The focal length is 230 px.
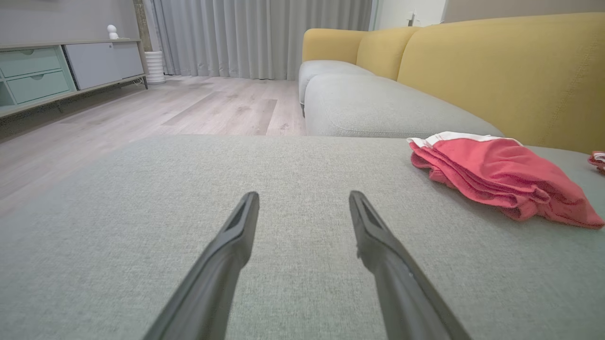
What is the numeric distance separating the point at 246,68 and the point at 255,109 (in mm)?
1781

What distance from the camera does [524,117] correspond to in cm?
65.7

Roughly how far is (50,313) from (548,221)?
17.99 inches

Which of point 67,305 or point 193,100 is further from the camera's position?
point 193,100

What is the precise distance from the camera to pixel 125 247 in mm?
199

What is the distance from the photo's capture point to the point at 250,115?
179.4 centimetres

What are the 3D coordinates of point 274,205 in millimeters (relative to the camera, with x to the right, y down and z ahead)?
(-29, 27, 249)

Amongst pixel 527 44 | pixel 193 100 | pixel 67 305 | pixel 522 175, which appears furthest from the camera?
pixel 193 100

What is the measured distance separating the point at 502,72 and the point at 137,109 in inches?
89.72

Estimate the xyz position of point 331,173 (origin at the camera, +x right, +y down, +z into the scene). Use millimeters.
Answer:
(39, -10, 309)

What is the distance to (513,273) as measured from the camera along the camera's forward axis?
0.619 feet

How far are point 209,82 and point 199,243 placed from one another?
3.21 meters

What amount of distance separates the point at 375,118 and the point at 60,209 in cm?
67.1

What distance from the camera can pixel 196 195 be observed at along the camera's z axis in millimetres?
262

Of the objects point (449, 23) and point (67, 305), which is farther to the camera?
point (449, 23)

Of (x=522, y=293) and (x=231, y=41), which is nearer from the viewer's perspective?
(x=522, y=293)

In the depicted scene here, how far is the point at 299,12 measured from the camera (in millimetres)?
3048

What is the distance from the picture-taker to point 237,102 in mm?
2142

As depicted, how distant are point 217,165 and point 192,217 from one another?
111mm

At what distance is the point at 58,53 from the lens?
1.46 meters

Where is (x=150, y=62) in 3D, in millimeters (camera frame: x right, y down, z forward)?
(-1724, -1350, 2573)

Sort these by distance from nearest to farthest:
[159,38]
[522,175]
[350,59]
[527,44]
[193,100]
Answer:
[522,175]
[527,44]
[193,100]
[350,59]
[159,38]

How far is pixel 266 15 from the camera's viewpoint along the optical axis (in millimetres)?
3046
